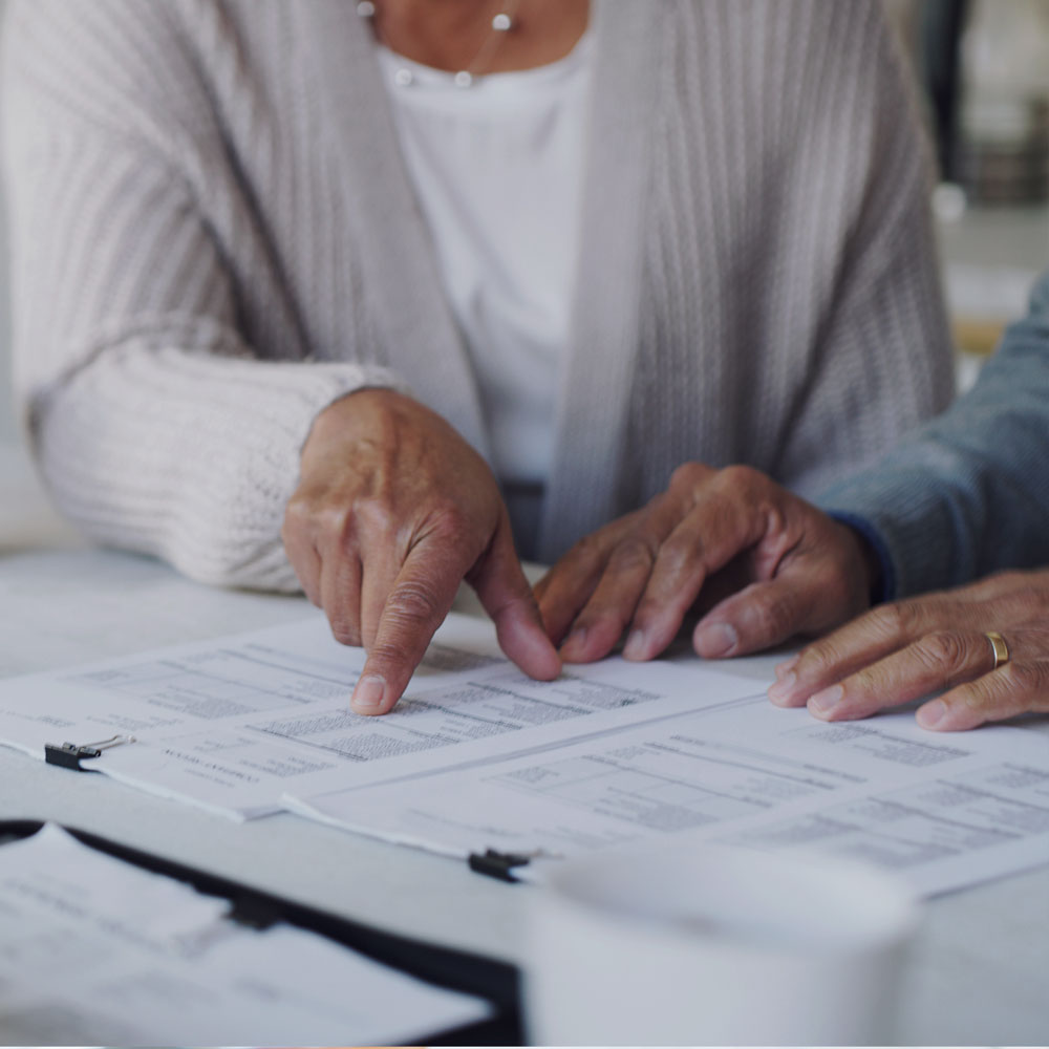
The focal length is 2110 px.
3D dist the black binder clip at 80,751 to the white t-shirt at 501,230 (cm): 70.2
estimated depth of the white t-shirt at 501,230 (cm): 151.9
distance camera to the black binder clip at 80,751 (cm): 91.5
